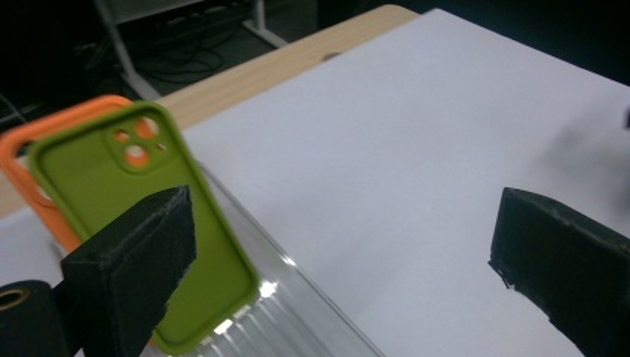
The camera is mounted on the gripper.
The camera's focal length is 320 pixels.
Operator: Say which is more distant from the camera: the green phone case at x=110, y=188 or the spot at x=253, y=314. Reply in plain English.
Robot: The farther one is the spot at x=253, y=314.
Operator: Which lies at a shorter distance from the camera: the spot at x=413, y=17 or the spot at x=299, y=261? Reply in plain English.
Robot: The spot at x=299, y=261 is the nearer one.
Operator: Quick one: how much further out is the spot at x=134, y=85 than the spot at x=419, y=106 in centimetres? Reply in plain English.
Robot: The spot at x=134, y=85 is 107.1 centimetres farther back.
Operator: depth of the spot at x=288, y=55
Give it in centimetres. Reply in plain English.
Robot: Depth: 50.3 centimetres.
Operator: Say the depth of the spot at x=366, y=106. Give it in centimetres. Reply in plain English.
Robot: 40.0 centimetres, roughly.
Operator: What's the straight distance from the spot at x=299, y=261 over to the green phone case at x=110, y=188 in centimetres? Reply in plain English.
Robot: Somewhere around 14.7 centimetres.
